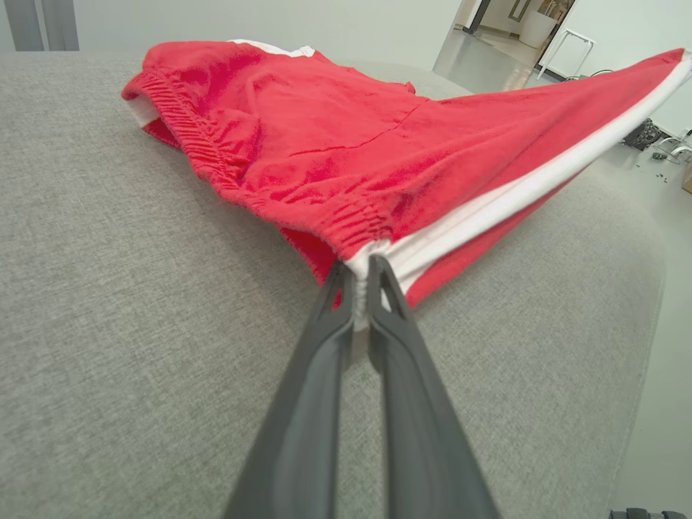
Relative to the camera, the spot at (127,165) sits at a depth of 18.0 centimetres.
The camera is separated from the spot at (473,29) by 363.6 centimetres.
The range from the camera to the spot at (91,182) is 16.5 centimetres.
